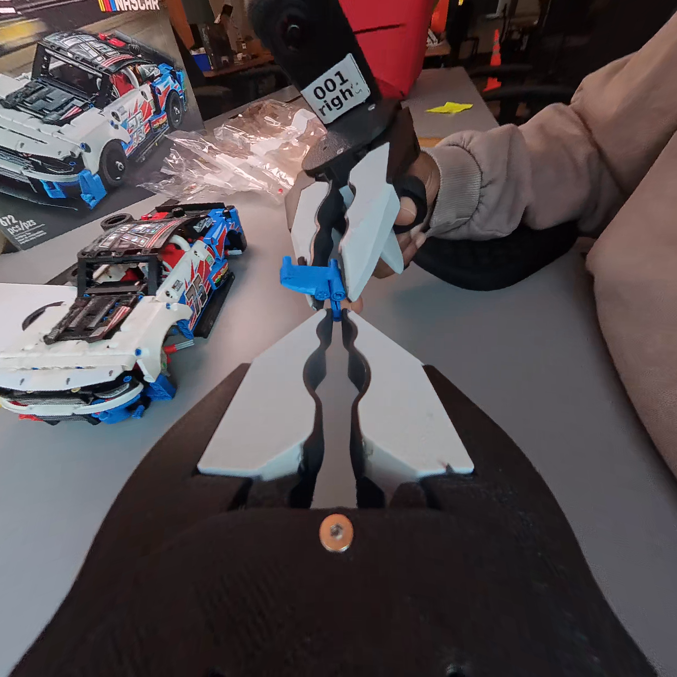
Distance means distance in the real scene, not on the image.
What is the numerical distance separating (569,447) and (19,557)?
0.321 metres

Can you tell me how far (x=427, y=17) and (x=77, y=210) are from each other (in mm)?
943

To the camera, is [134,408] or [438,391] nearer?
[438,391]

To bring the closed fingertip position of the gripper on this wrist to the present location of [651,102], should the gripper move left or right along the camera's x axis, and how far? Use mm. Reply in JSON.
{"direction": "right", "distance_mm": 254}

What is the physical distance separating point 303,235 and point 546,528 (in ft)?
0.526

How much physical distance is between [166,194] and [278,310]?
0.370 meters

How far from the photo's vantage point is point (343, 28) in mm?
163

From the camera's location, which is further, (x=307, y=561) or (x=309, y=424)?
(x=309, y=424)

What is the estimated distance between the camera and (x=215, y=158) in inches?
17.76

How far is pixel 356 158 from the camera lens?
186 mm

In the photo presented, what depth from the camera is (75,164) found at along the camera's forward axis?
1.406ft

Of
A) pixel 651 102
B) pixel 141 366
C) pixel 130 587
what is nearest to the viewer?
pixel 130 587

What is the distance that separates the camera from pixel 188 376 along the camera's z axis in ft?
0.769

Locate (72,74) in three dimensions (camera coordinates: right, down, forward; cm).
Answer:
(-36.9, -36.5, 39.3)

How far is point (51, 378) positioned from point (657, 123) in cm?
49.2

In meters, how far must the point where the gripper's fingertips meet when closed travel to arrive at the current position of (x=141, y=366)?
0.146

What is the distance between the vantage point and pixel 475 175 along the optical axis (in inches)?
9.89

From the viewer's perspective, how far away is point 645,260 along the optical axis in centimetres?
20.3

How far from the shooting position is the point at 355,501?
6.39 inches

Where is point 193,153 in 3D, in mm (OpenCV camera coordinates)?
(-261, -331, 509)

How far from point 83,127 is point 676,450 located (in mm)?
723

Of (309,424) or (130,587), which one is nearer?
(130,587)

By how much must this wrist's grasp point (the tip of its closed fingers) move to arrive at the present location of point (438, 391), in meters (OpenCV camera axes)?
(0.030, 0.030, -0.067)

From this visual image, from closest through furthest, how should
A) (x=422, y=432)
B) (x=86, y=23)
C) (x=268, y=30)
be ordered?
(x=422, y=432) → (x=268, y=30) → (x=86, y=23)

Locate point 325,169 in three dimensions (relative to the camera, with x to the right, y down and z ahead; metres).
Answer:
(-0.009, -0.116, 0.195)

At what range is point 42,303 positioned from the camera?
1.031 feet

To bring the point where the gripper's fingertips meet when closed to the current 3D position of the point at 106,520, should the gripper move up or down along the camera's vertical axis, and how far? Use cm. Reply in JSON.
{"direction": "down", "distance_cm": 5.0}
